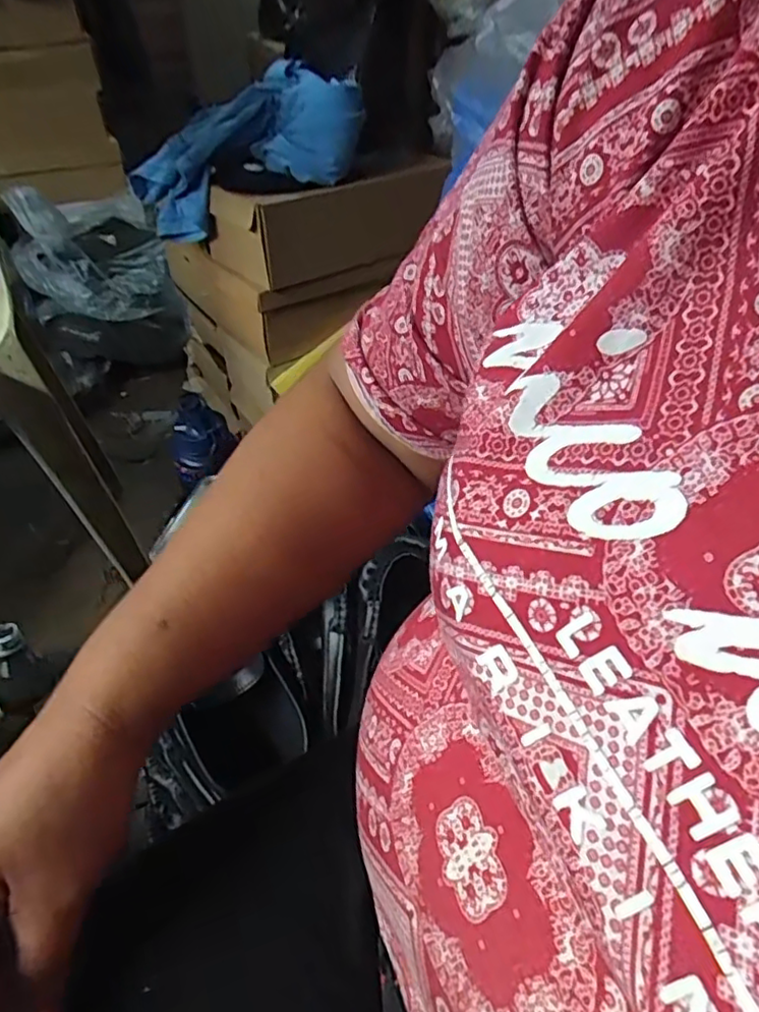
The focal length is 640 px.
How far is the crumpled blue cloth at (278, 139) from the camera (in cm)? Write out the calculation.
Opposite edges: (146, 211), (359, 88)
Physical size ~ 32.5 cm
Size in the image = sqrt((359 - 146)**2 + (211 - 88)**2) = 246 px
Distance from the camera = focal length * physical size / size in the image = 640 * 32.5 / 246 = 84.6 cm
